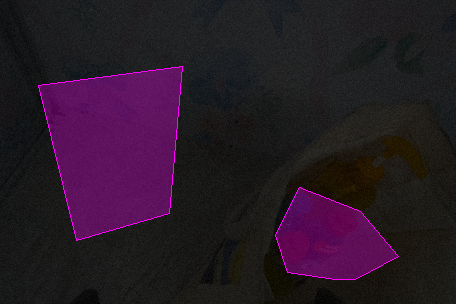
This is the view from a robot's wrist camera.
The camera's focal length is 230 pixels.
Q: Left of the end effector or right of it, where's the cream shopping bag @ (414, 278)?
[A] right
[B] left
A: [A] right
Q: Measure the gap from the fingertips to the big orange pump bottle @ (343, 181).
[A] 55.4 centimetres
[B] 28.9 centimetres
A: [B] 28.9 centimetres
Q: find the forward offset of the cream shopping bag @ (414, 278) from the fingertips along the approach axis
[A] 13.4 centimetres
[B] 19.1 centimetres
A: [A] 13.4 centimetres
